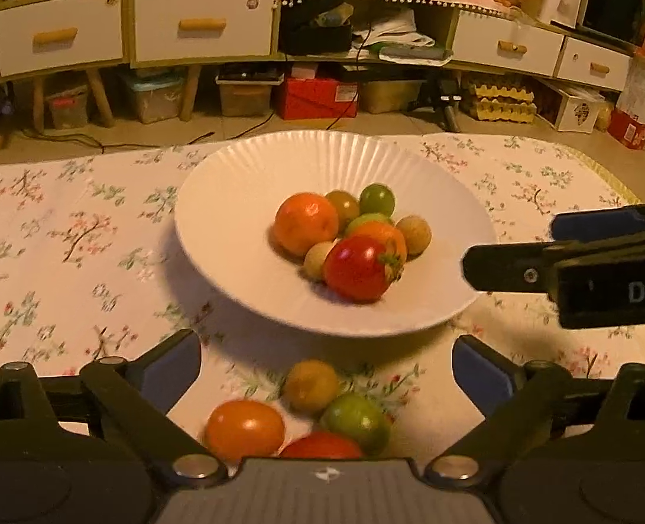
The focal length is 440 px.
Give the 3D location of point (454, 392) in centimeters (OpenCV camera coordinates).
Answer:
(7.2, 7.2, 22.8)

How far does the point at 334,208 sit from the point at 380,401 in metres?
0.138

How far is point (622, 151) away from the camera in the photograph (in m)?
1.476

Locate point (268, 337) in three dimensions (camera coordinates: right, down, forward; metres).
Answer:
(-0.031, 0.044, 0.249)

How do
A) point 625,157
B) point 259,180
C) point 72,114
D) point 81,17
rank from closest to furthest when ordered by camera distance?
point 259,180, point 81,17, point 72,114, point 625,157

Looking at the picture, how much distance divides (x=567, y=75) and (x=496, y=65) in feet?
1.175

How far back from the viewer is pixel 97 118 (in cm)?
109.8

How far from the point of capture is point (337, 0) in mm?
1007

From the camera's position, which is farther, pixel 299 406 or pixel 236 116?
pixel 236 116

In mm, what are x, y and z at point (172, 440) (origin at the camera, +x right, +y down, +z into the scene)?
(-25, 30, 67)

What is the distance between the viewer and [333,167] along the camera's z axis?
0.348m

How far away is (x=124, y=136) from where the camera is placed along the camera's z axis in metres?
1.062

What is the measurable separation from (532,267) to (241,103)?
1.171 meters

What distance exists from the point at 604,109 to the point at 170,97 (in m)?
1.661

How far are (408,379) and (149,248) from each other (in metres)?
0.189

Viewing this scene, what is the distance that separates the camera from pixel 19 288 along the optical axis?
9.57 inches

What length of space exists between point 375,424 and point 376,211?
0.159 metres

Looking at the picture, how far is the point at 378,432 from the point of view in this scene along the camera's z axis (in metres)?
0.192

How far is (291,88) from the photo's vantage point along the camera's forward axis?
1.160m

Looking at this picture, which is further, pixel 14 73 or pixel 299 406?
pixel 14 73

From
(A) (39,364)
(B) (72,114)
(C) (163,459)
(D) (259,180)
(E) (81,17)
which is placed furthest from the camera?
(B) (72,114)

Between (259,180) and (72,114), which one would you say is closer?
(259,180)

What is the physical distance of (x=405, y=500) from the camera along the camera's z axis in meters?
0.053
